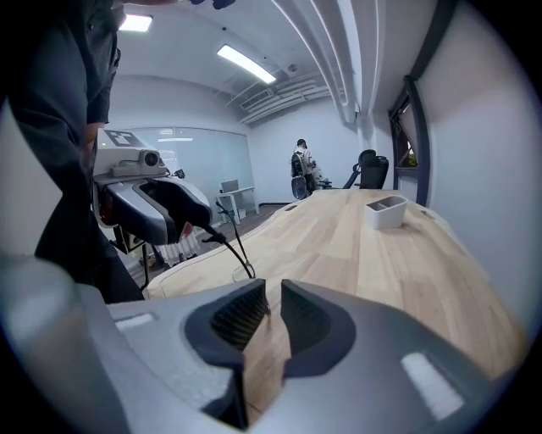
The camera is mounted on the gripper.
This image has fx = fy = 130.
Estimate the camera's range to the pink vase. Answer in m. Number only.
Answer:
Not in the image
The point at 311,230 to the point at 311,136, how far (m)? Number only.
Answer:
3.46
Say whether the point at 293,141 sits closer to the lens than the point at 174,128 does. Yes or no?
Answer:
No
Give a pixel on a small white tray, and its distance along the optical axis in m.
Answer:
385,210, 0.31 metres
